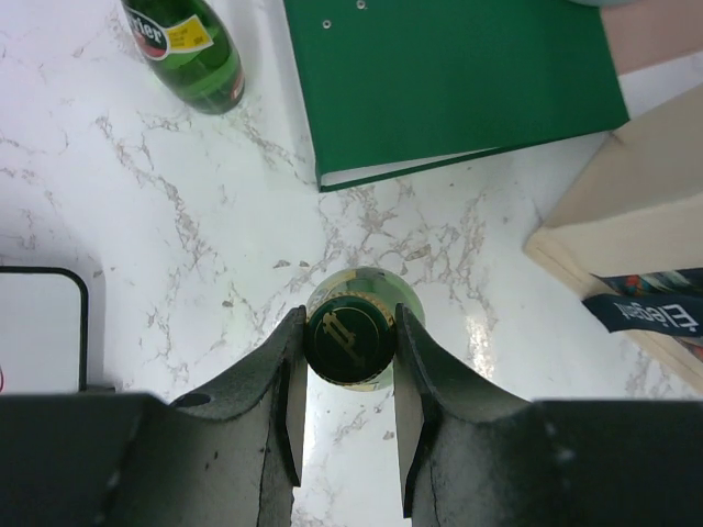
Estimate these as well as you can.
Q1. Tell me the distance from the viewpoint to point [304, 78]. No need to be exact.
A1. Close to 0.33 m.

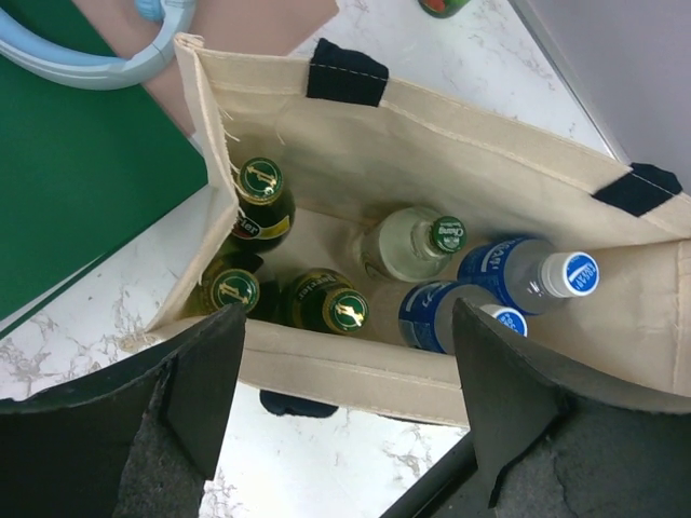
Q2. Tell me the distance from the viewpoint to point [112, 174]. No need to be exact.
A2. Close to 0.38 m.

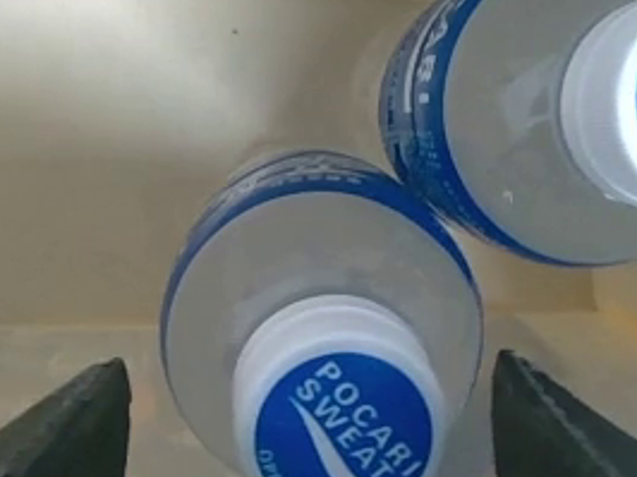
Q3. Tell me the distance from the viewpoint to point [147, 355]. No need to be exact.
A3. Close to 0.31 m.

